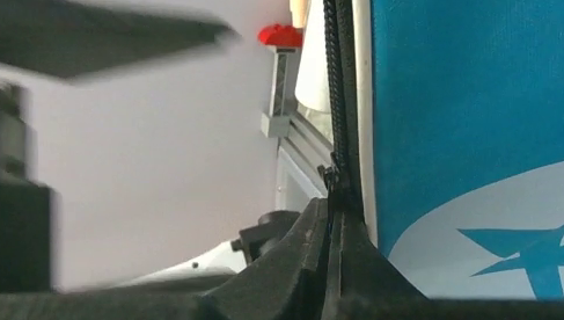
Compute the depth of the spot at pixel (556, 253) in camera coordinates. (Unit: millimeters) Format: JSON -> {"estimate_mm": 176}
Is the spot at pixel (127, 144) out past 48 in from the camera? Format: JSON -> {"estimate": false}
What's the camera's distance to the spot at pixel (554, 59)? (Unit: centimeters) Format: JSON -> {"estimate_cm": 11.9}
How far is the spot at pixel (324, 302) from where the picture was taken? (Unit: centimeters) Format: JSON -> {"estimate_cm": 7.8}
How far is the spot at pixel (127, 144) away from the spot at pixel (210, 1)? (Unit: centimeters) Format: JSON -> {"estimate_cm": 21.7}
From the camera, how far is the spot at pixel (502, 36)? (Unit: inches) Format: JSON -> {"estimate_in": 4.4}
